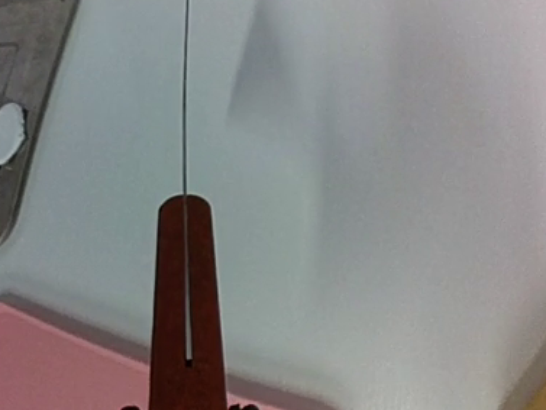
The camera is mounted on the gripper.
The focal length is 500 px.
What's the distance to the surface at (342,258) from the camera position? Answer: From the lens, the surface at (342,258) is about 28.2 centimetres away.
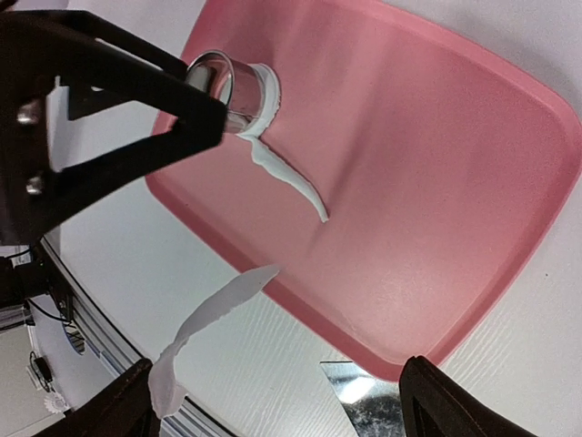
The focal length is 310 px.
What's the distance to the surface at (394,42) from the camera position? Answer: From the lens, the surface at (394,42) is about 17.4 centimetres away.
